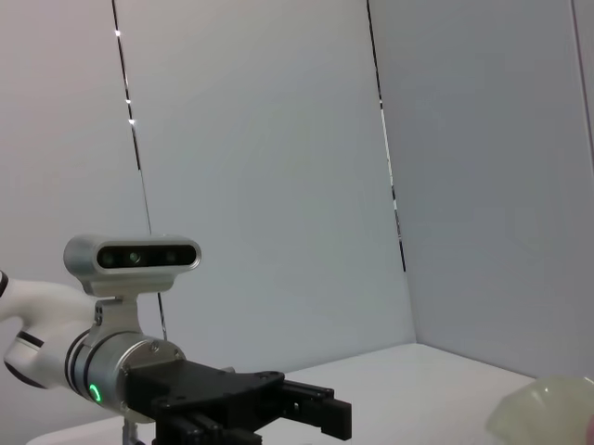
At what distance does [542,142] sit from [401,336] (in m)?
0.427

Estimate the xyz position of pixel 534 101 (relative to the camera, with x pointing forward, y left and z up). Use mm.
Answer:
(627, -255, 135)

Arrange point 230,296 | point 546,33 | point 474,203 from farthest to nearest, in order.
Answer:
point 230,296
point 474,203
point 546,33

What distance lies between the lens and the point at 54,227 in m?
0.770

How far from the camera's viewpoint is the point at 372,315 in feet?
3.013

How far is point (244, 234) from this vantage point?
85.3cm

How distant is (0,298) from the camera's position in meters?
0.447

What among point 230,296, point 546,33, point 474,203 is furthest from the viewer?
point 230,296

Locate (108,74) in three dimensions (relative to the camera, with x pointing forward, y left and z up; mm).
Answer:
(794, 273, 209)

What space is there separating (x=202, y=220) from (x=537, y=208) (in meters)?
0.457

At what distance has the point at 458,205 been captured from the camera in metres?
0.778

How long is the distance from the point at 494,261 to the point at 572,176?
0.559ft

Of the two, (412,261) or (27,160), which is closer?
(27,160)

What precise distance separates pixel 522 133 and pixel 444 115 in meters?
0.147

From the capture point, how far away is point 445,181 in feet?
2.619

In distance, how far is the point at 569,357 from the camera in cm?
63.8

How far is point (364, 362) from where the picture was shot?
34.05 inches

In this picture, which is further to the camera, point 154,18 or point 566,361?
point 154,18

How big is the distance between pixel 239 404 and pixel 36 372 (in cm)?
20.9

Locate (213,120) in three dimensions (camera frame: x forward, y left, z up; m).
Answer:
(0.840, 0.133, 0.155)

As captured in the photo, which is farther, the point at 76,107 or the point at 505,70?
the point at 76,107

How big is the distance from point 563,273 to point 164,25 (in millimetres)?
627

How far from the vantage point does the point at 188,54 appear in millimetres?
830
